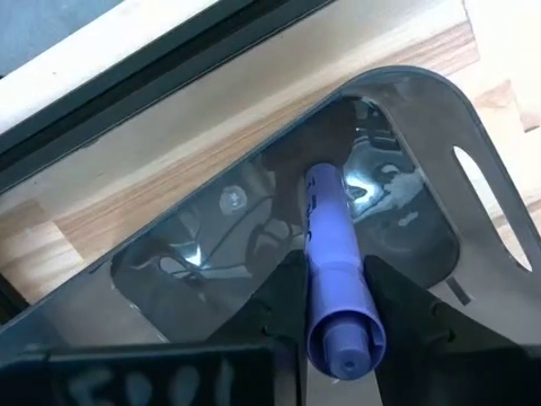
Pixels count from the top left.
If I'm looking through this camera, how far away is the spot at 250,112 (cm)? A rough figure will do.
18 centimetres.
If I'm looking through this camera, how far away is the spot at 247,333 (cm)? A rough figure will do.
6 centimetres.
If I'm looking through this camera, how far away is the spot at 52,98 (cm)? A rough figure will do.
18 centimetres.
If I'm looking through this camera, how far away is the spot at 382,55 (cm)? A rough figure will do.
16 centimetres.
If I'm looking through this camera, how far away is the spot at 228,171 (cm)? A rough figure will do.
18 centimetres.
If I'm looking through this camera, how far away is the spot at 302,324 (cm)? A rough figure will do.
7 centimetres.
